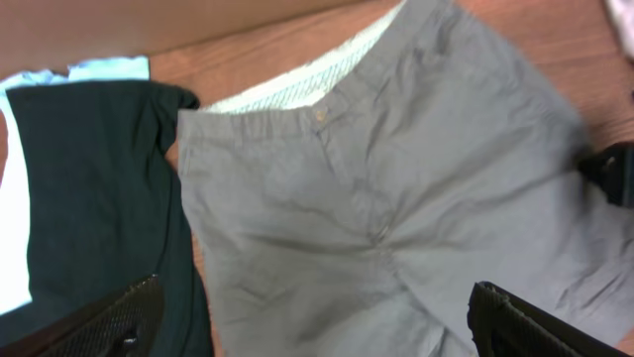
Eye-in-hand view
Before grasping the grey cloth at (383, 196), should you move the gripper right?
yes
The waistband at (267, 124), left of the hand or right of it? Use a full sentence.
From the hand's current position, the waistband at (267, 124) is to the left.
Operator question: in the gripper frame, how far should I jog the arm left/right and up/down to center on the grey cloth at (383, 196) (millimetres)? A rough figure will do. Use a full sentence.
To line the gripper up with the grey cloth at (383, 196) in its own frame, it should move 88 millimetres to the right and 141 millimetres down.
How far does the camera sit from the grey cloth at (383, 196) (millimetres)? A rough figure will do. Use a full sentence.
Relative to the camera, the grey cloth at (383, 196) sits at a depth of 436 millimetres.
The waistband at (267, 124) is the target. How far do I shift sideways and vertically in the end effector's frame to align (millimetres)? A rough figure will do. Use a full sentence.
The alignment correction needed for the waistband at (267, 124) in the gripper's own frame is 73 millimetres to the left and 60 millimetres down.
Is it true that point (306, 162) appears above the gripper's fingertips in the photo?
Yes.
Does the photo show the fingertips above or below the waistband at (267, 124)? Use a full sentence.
In the photo, the fingertips are below the waistband at (267, 124).
